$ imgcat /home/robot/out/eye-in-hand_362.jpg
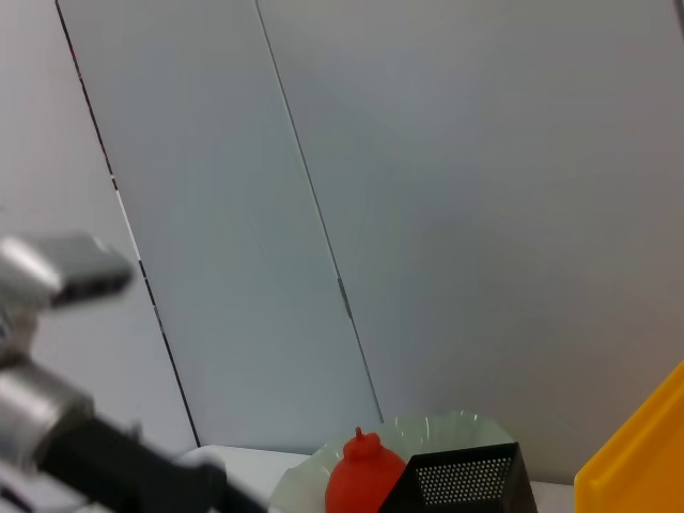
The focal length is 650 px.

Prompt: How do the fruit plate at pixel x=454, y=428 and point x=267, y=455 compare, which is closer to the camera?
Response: fruit plate at pixel x=454, y=428

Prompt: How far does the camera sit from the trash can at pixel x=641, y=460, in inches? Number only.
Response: 13.4

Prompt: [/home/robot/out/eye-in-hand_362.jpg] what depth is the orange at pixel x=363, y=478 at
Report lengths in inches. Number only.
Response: 21.9

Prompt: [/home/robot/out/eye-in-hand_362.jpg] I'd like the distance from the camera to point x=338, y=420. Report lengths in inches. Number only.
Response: 30.6

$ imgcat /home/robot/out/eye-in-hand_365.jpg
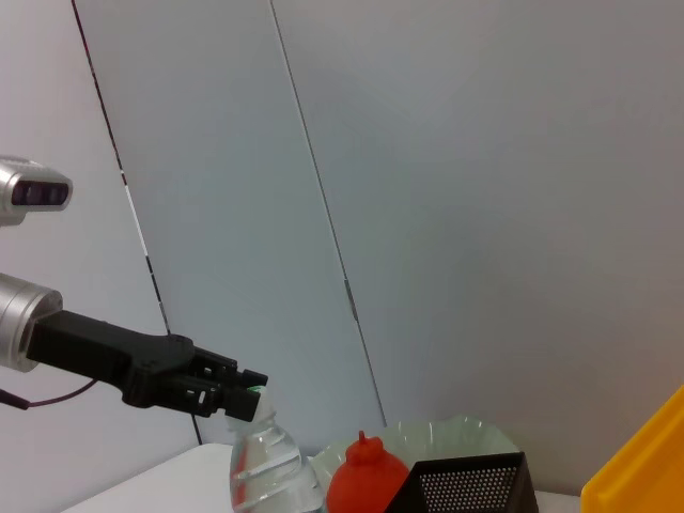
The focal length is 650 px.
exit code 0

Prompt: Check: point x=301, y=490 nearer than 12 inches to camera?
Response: No.

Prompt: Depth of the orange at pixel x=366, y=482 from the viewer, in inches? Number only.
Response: 21.7

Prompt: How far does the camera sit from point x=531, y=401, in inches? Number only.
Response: 22.9

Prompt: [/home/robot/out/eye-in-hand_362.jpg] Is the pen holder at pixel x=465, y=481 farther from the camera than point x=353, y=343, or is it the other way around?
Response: point x=353, y=343

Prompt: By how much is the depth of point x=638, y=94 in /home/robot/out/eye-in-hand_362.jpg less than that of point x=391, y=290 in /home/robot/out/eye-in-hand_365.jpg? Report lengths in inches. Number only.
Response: 8.3

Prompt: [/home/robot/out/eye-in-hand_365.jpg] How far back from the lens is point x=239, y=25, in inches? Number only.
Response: 29.3

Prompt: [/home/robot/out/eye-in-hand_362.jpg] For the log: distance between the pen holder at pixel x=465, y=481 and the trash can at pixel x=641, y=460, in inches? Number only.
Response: 4.3

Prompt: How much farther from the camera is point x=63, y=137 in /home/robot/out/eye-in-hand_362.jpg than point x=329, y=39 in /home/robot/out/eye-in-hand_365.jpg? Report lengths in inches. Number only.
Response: 11.5

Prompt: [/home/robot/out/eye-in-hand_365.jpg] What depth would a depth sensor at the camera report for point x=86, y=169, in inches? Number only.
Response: 37.5

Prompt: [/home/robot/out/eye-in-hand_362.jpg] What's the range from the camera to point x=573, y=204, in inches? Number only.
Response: 20.2

